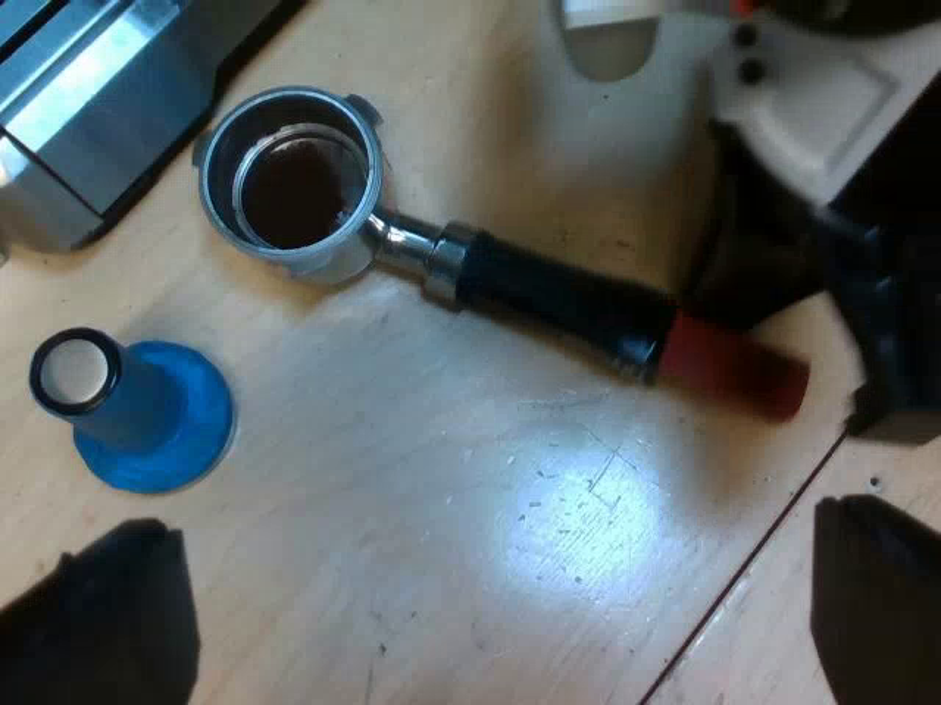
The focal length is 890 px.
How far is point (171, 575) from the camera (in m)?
0.111
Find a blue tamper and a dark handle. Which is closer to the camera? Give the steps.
Blue tamper: pixel (140, 411), depth ≈ 25.6 cm
Dark handle: pixel (559, 294), depth ≈ 29.3 cm
Depths: 25.6 < 29.3
Closer: blue tamper
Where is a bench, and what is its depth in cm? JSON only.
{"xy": [485, 500], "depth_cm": 30.0}
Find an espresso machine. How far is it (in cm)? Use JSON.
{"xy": [103, 103], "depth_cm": 28.1}
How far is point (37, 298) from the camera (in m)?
0.315
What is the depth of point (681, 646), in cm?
28.9
